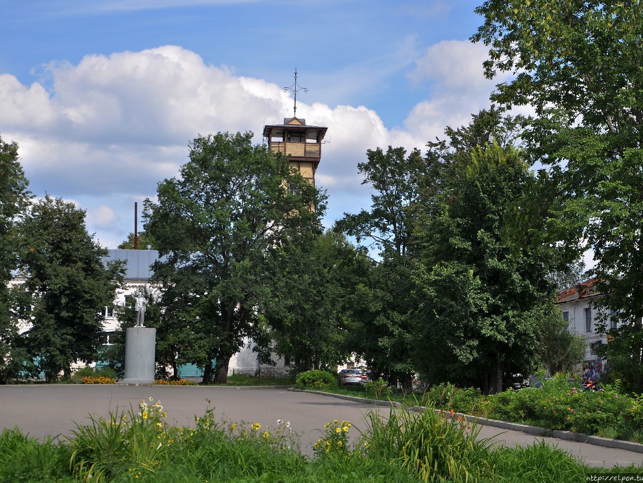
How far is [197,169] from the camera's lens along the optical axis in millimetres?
47221

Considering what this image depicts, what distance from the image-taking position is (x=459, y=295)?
2405 centimetres

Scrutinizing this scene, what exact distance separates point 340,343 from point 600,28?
1001 inches

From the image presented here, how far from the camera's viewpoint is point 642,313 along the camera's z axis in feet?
69.5

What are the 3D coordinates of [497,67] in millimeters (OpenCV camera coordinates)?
(5935, -5831, 24217)

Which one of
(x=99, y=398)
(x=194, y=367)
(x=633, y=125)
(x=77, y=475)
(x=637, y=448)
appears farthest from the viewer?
(x=194, y=367)

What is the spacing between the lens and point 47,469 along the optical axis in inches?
269

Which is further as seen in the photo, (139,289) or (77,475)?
(139,289)

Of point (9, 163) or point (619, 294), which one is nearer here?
point (619, 294)

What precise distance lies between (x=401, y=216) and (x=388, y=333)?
340 inches

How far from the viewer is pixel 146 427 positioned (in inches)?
305

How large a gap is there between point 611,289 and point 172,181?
32.1 m

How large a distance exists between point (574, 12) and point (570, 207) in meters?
7.71

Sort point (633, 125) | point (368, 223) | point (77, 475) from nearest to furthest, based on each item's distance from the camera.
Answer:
point (77, 475)
point (633, 125)
point (368, 223)

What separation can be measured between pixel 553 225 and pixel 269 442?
13246 mm

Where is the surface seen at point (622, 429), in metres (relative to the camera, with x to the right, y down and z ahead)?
(5.61, 3.50, 13.44)

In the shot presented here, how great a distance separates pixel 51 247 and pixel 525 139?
3329 cm

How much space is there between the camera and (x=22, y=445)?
7862 millimetres

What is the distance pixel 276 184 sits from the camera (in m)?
48.1

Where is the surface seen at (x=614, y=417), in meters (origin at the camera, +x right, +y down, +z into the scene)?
(5.69, 3.41, 13.98)

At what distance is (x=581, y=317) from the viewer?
56.5m

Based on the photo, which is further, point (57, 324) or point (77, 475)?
point (57, 324)

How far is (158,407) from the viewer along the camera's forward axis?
8.84 metres
